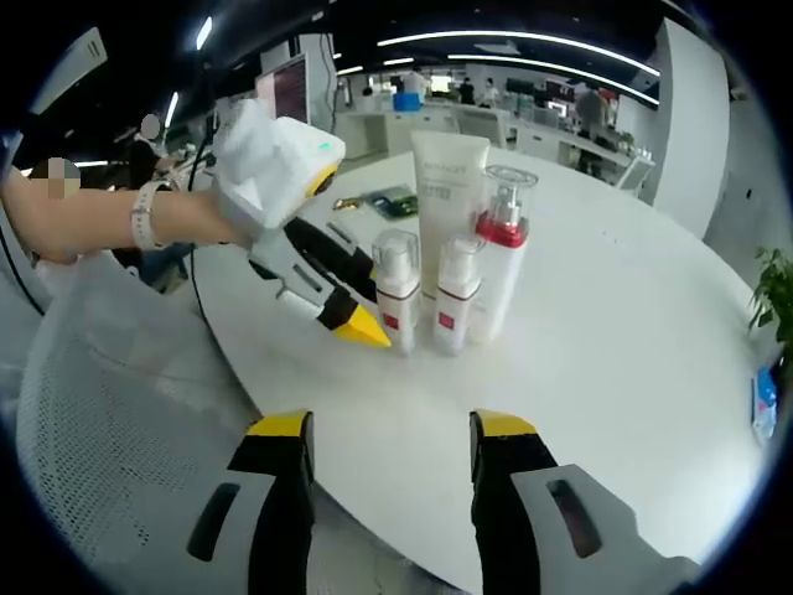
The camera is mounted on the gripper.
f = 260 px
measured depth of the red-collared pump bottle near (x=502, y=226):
7 inches
